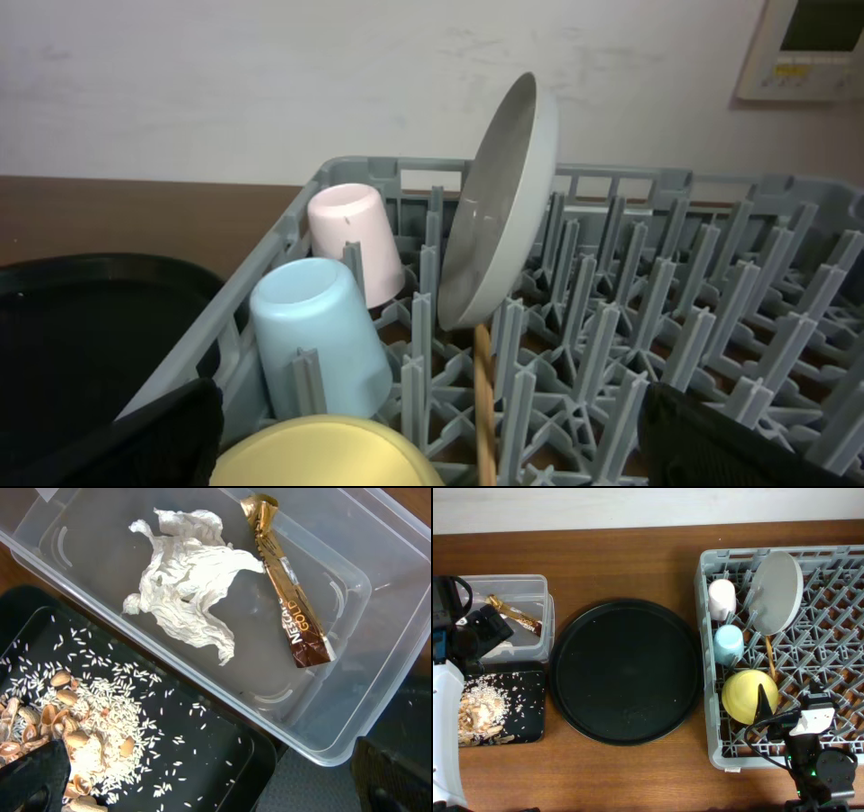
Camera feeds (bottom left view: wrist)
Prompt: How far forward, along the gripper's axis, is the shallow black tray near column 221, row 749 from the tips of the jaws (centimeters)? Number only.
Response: 14.3

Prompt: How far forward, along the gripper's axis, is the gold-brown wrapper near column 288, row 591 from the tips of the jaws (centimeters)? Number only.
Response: 19.8

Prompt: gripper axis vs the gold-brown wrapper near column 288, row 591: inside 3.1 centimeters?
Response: no

